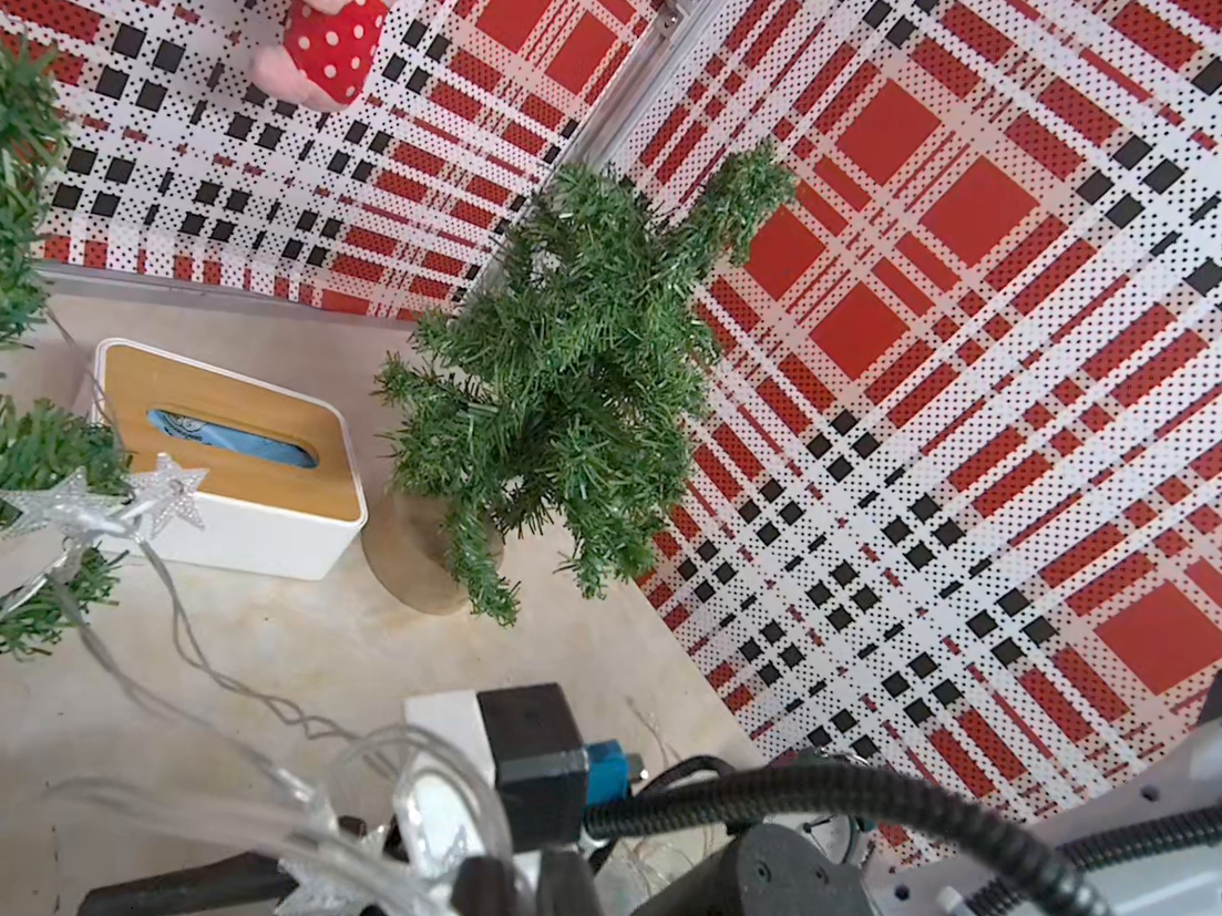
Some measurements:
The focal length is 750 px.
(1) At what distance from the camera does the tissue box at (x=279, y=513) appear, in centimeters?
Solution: about 48.6 cm
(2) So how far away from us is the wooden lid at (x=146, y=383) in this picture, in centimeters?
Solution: about 48.5 cm
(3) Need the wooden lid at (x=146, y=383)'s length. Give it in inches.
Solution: about 6.6 in
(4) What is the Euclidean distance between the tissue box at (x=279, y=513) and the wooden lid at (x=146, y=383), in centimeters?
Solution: about 11.7 cm
